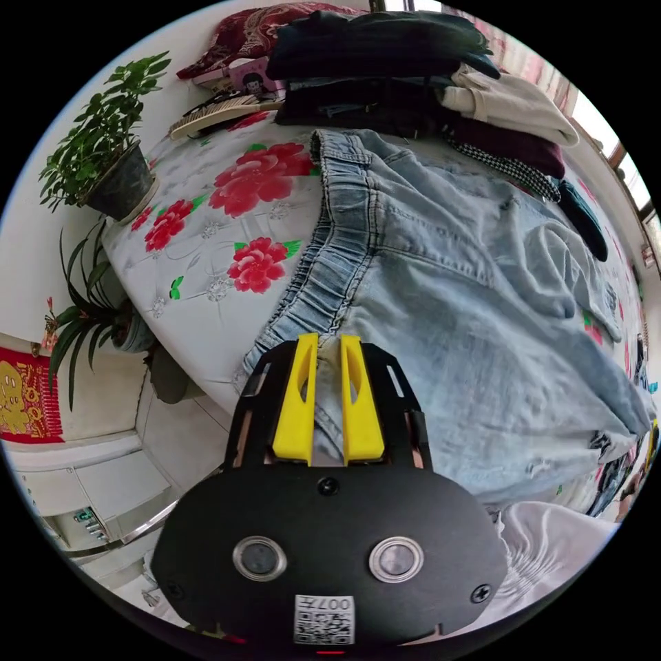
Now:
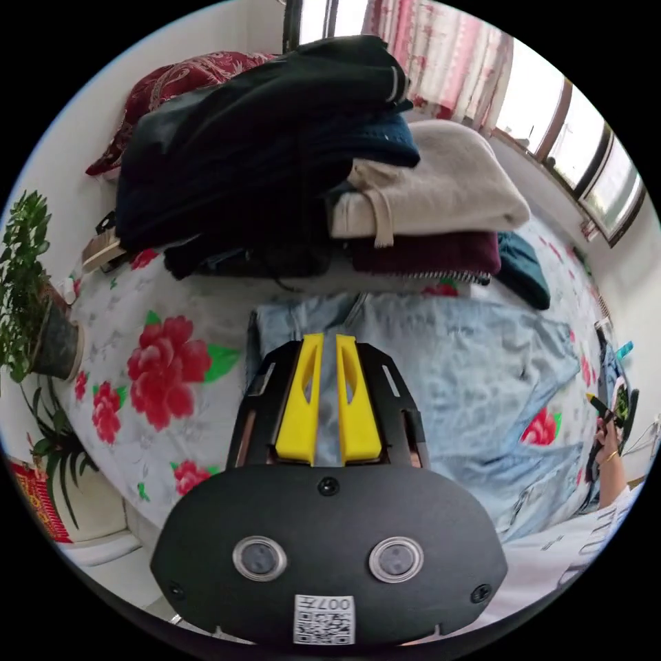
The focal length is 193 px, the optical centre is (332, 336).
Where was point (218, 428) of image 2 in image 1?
[312, 205]
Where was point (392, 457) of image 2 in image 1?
on the gripper
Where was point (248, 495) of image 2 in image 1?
on the gripper
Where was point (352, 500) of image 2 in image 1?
on the gripper
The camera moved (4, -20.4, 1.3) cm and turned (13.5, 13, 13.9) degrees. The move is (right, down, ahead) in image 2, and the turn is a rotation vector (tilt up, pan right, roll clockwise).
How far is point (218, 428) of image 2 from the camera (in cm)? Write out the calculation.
Match in image 1: (312, 205)
Lens distortion: too large to triangulate
Depth by eye ≈ 19.9 cm
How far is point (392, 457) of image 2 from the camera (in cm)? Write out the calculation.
Match in image 1: it moves with the camera, so can't triangulate
Depth by eye ≈ 5.8 cm
